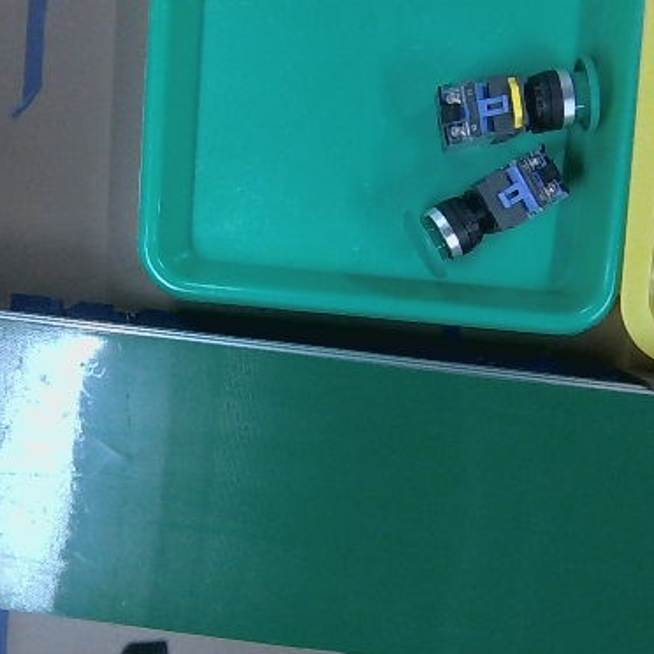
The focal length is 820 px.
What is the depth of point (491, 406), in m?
0.389
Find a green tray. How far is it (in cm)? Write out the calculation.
Position in the image: (297, 166)
Endpoints: (146, 109), (631, 138)
Size in pixels = √((631 − 146)² + (138 − 109)²) = 486 px
Real size ≈ 24.8 cm
Depth = focal length × real size ÷ size in pixels = 820 × 24.8 ÷ 486 = 41.8 cm
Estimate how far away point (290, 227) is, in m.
0.447
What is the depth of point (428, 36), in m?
0.430
